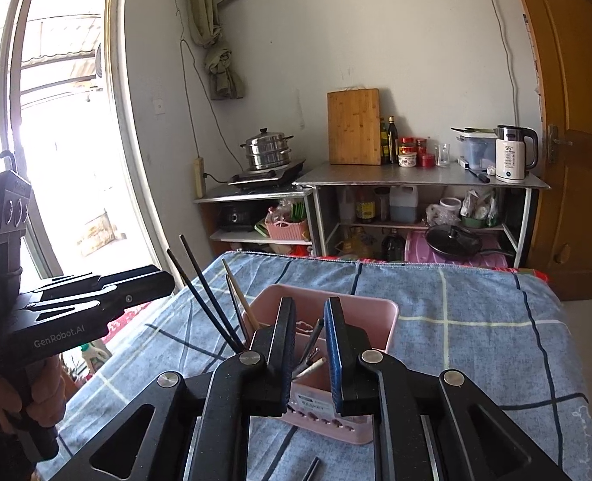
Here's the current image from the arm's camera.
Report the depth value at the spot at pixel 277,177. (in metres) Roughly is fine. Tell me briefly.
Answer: The spot at pixel 277,177 appears at a camera distance of 1.3 m.
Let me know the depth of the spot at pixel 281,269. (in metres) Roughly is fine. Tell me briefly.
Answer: The range from the camera to the spot at pixel 281,269 is 0.6 m.
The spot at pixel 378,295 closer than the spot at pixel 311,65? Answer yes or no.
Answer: Yes.
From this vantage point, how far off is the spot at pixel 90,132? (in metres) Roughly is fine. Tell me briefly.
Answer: From where the picture was taken, the spot at pixel 90,132 is about 2.4 m away.
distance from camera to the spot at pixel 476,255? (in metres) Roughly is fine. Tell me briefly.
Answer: From the viewpoint of this photo, the spot at pixel 476,255 is 1.1 m away.
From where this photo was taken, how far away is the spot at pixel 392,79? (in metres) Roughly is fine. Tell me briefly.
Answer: The depth of the spot at pixel 392,79 is 1.2 m.
